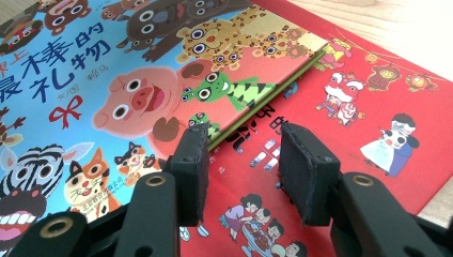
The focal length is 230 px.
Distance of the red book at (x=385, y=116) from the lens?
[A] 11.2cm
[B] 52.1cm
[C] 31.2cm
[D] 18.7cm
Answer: [A]
